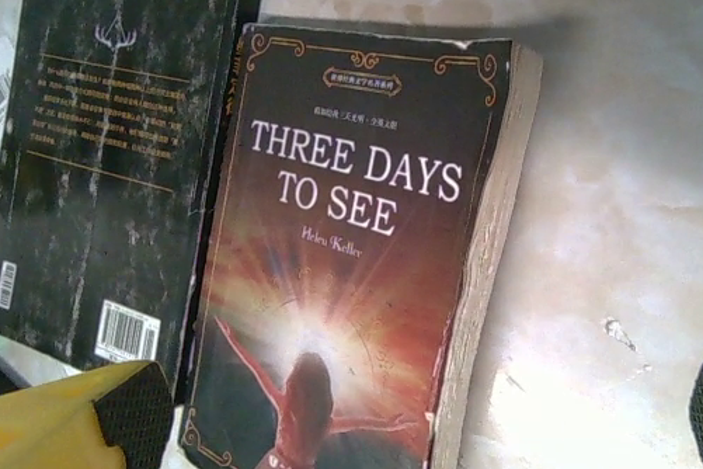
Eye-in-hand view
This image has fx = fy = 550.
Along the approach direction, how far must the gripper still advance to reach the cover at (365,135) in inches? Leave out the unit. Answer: 5
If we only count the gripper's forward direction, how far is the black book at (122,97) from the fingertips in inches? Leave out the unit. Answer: 8
